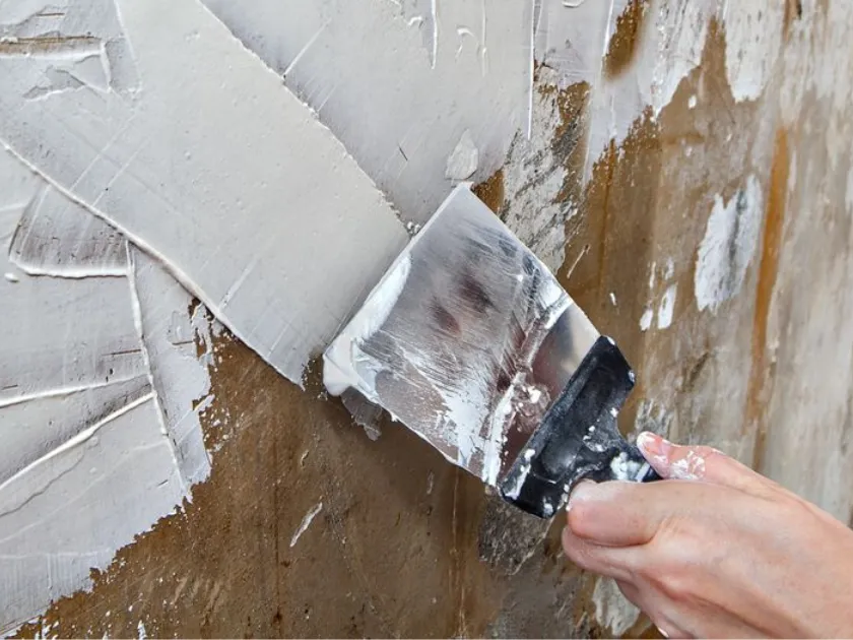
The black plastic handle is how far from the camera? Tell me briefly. About 57 centimetres.
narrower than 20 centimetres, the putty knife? Yes
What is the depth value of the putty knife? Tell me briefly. It's about 58 centimetres away.
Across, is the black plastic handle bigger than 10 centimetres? No
